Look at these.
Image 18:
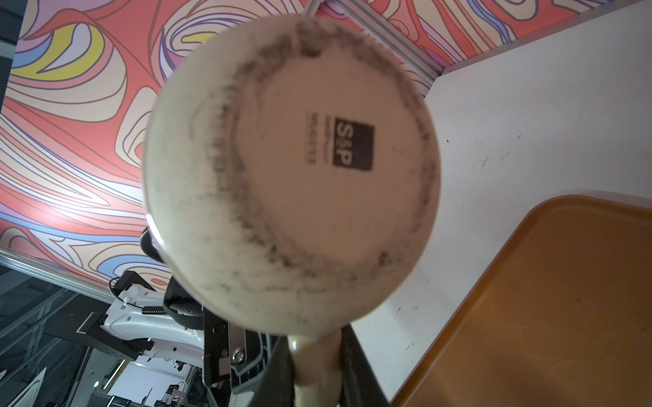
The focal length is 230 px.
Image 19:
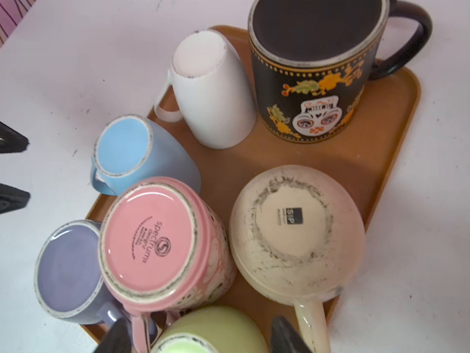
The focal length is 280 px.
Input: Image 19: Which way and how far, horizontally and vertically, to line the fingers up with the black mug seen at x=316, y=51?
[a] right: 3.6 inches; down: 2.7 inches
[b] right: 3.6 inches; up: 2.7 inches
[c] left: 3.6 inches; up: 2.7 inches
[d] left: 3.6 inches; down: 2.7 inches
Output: b
